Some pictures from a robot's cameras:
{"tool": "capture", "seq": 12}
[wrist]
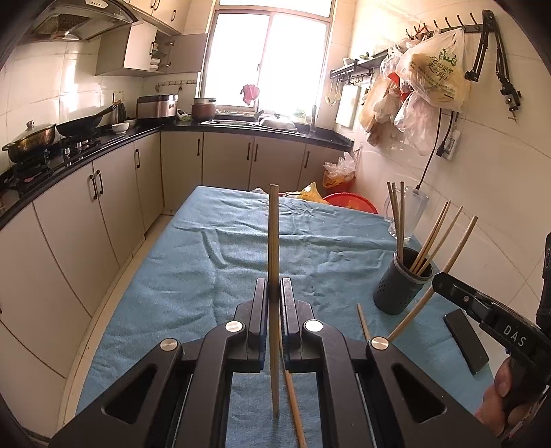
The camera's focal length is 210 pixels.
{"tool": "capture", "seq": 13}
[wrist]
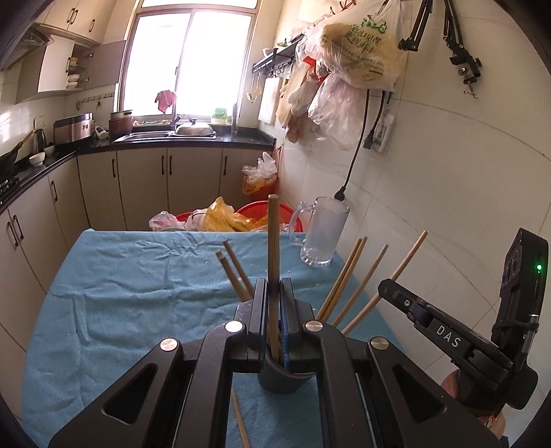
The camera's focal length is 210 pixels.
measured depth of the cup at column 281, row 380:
20.1 cm
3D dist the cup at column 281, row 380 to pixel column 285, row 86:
125.2 cm
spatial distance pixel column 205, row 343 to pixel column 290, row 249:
47.1 cm
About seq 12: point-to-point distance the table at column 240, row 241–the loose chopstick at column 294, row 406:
31.7 cm
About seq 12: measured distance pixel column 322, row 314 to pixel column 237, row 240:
21.9 cm
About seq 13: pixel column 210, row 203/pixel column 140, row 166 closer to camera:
pixel column 140, row 166
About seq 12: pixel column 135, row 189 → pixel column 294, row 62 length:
174.8 cm
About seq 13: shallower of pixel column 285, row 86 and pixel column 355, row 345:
pixel column 355, row 345
